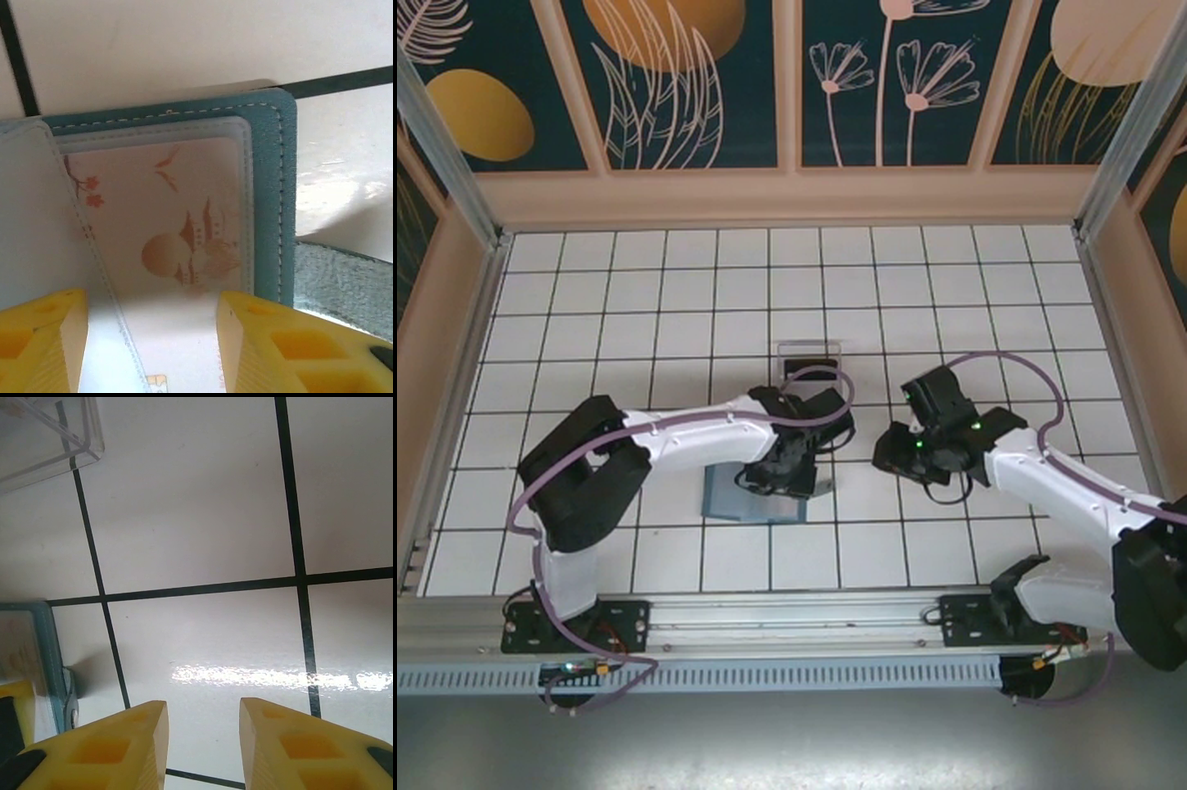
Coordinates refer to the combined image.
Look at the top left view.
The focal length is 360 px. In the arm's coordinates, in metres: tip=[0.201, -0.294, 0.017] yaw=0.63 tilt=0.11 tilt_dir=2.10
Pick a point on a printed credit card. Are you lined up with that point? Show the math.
Printed credit card: pixel (175, 229)
Where the gripper would land: (151, 297)
Gap right in the picture ~ 0.006 m
Gap up in the picture ~ 0.020 m
Picture right, in the arm's axes = (cos(yaw), sin(yaw)) = (cos(0.63), sin(0.63)) = (0.808, 0.589)
Picture up, in the arm's axes = (-sin(yaw), cos(yaw)) = (-0.589, 0.808)
Move = gap right * picture right + gap up * picture up = 0.006 * (0.808, 0.589) + 0.020 * (-0.589, 0.808) = (-0.007, 0.020) m
Target = tip + move = (0.201, -0.294) + (-0.007, 0.020) = (0.194, -0.274) m
Distance to move = sqrt((-0.007)**2 + 0.020**2) = 0.021 m
Lined up (within 0.02 m)? 0.021 >= 0.02, so no
